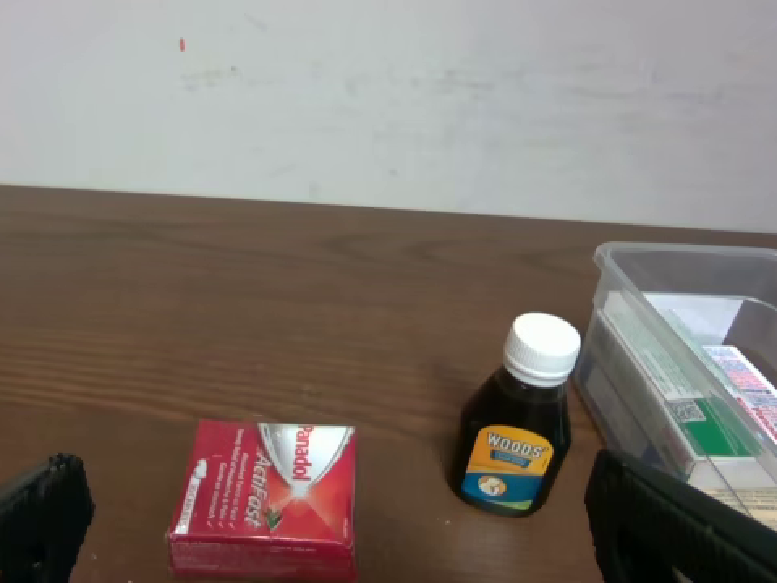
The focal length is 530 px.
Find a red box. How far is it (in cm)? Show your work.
Location: (263, 525)
Endpoints: (183, 497), (353, 503)
Apparent size = √((353 − 183)² + (503 − 497)²) = 170 px
Physical size ≈ 8.0 cm
Depth = focal length × physical size / apparent size = 530 × 8.0 / 170 = 24.9 cm
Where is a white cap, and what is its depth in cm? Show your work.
Location: (543, 342)
Endpoints: (528, 384), (554, 316)
Apparent size = √((554 − 528)² + (384 − 316)²) = 73 px
Physical size ≈ 3.4 cm
Depth = focal length × physical size / apparent size = 530 × 3.4 / 73 = 24.7 cm
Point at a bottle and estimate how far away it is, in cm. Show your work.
Location: (513, 426)
Endpoints: (474, 398), (569, 429)
Apparent size = √((569 − 474)² + (429 − 398)²) = 100 px
Physical size ≈ 4.6 cm
Depth = focal length × physical size / apparent size = 530 × 4.6 / 100 = 24.4 cm
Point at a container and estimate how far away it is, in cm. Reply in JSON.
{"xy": [708, 371], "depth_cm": 24.8}
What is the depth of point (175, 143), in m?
0.601
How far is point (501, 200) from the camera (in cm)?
60.6
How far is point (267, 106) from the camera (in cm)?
57.1
